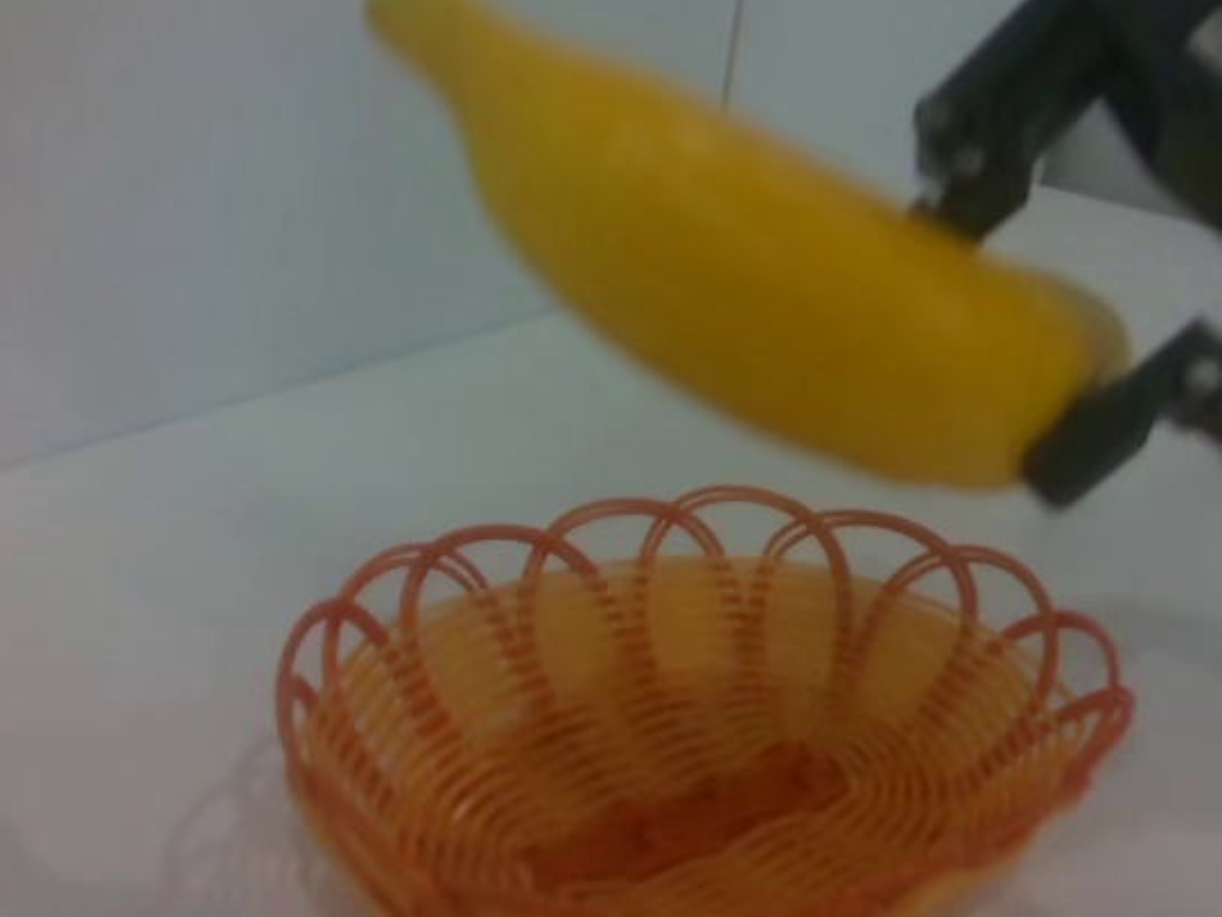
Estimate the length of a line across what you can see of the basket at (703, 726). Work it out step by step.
Real size ≈ 16.3 cm
Edges: (276, 701), (1130, 701)
Size in pixels = 1130 − 276 = 854 px
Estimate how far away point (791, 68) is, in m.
0.664
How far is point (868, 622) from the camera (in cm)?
33.0
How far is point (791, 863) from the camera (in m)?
0.278
